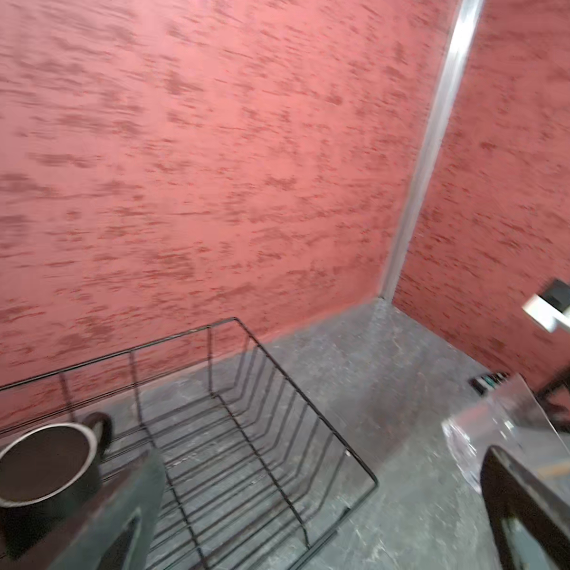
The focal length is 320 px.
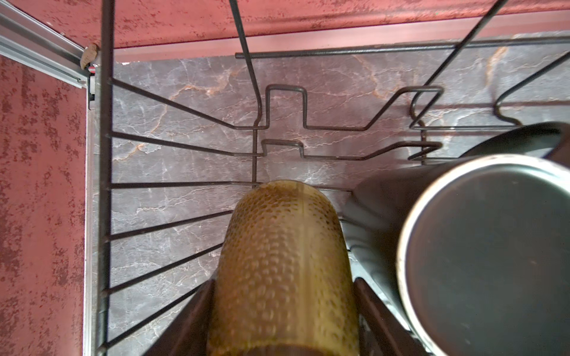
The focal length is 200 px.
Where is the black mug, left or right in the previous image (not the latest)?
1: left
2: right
1
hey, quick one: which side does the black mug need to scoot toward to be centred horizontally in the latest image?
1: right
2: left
2
